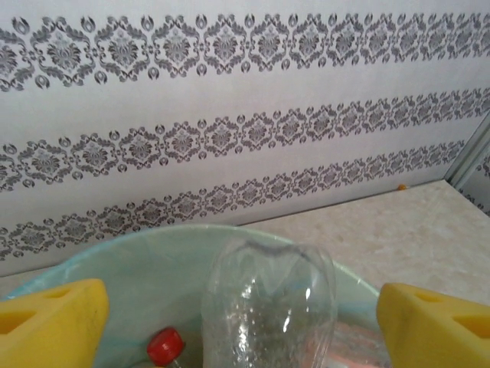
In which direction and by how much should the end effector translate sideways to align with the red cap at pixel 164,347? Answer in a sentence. Relative to the jaws, the side-to-side position of the red cap at pixel 164,347 is 6.9 centimetres left.
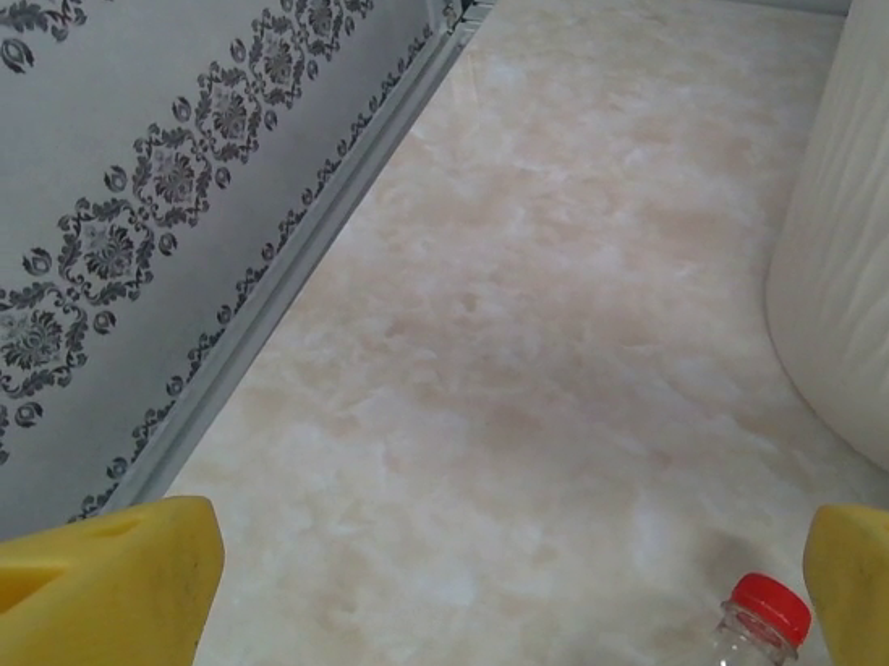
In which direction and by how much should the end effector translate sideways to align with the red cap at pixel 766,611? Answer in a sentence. Relative to the jaws, the side-to-side position of the red cap at pixel 766,611 is 10.1 centimetres right.
